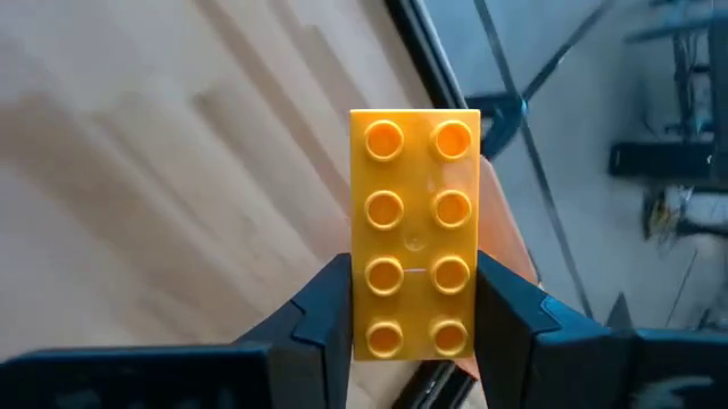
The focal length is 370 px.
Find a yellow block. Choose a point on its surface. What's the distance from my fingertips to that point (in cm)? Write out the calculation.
Where the fingertips would meet: at (406, 267), depth ≈ 10.9 cm
Yellow block: at (412, 232), depth ≈ 8.9 cm
Ahead = object depth - fingertip depth = 8.9 - 10.9 = -2.0 cm
Right of the fingertips ≈ -0.1 cm
Down from the fingertips ≈ -1.2 cm
Distance = sqrt(ahead^2 + right^2 + down^2) = sqrt((-2.0)^2 + (-0.1)^2 + (-1.2)^2) = 2.3 cm
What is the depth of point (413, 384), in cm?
38.9
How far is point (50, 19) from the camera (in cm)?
19.1
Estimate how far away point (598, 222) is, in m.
2.51
